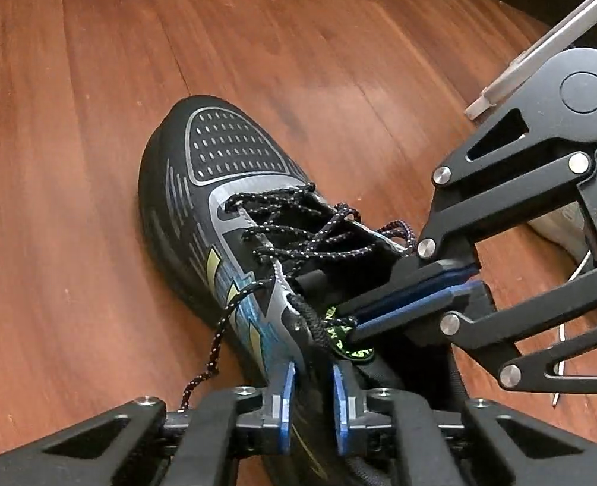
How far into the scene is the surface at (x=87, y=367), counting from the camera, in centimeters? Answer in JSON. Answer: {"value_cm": 20.6}
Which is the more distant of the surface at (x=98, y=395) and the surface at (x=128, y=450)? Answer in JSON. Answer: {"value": "surface at (x=98, y=395)"}
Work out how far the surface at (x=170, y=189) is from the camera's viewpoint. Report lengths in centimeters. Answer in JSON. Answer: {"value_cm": 22.4}
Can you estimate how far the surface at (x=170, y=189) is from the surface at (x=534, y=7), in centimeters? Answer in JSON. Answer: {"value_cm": 131.3}
